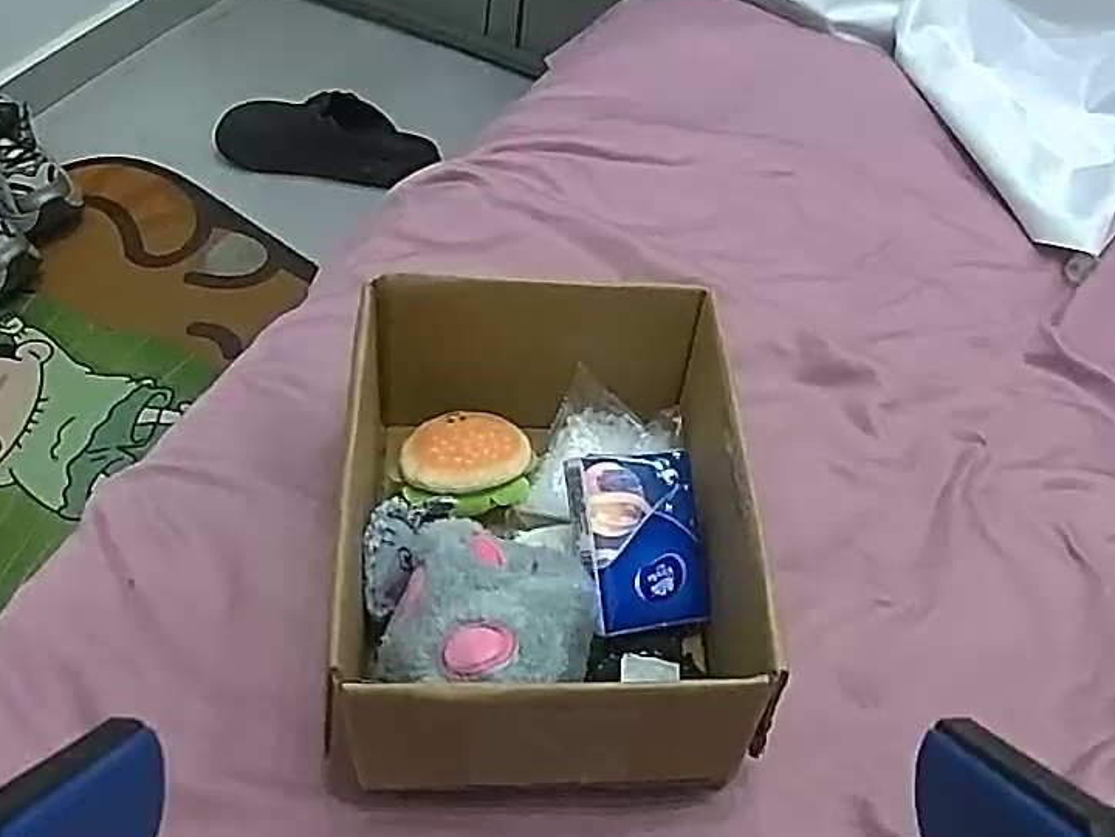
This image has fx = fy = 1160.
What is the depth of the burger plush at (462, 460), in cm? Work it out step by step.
Real size: about 5.7 cm
Endpoints: (401, 446), (529, 476)
Size in pixels = sqrt((529 - 401)^2 + (476 - 446)^2) = 131 px
Distance = focal length * real size / size in pixels = 1160 * 5.7 / 131 = 50.5 cm
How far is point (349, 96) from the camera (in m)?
1.41
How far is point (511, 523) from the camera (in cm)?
50.3
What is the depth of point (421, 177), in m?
0.68
